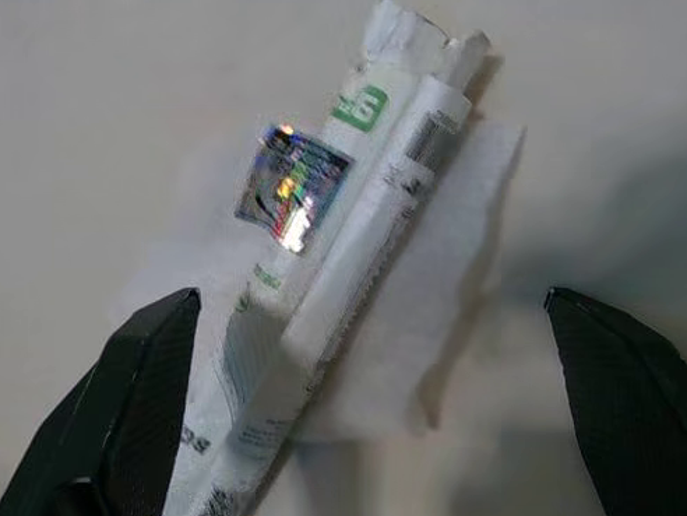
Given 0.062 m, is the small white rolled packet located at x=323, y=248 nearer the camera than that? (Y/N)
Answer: N
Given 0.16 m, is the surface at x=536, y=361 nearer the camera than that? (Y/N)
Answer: Y
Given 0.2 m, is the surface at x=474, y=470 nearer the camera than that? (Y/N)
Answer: Y
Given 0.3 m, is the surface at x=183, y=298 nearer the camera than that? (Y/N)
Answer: Y
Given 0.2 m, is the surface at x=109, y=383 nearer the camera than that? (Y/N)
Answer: Y
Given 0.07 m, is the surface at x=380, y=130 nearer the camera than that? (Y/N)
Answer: N
